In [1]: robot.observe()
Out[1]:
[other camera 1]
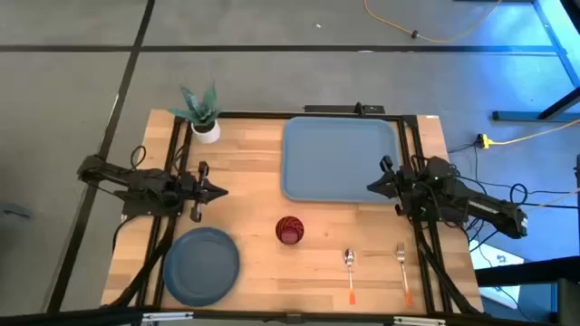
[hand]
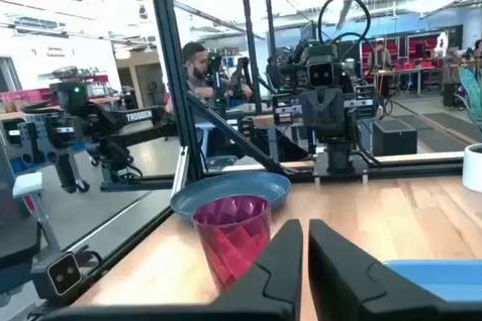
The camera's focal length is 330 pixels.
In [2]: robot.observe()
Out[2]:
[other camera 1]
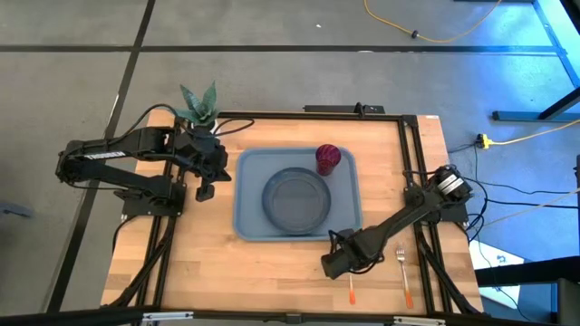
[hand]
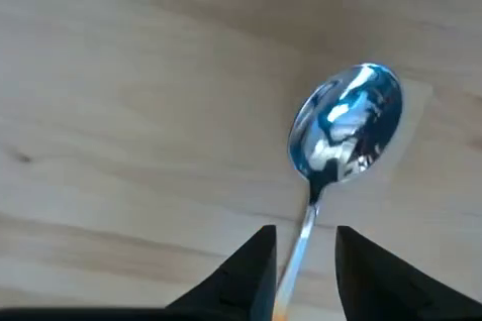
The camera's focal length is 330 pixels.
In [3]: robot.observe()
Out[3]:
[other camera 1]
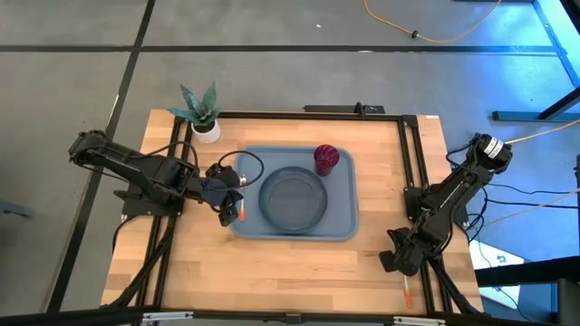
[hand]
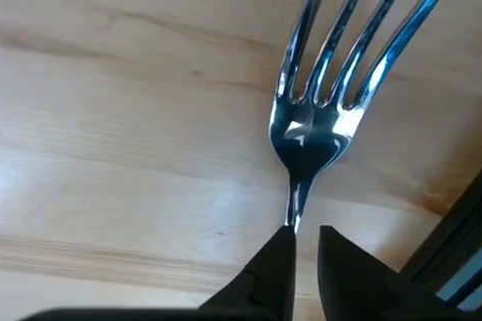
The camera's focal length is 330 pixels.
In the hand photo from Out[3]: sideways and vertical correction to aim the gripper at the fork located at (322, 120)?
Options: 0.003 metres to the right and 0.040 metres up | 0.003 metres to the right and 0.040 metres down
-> 0.003 metres to the right and 0.040 metres up
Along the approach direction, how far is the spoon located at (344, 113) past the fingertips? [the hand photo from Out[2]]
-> 0.014 metres
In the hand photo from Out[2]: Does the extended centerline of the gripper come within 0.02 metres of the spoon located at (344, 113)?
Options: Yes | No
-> No
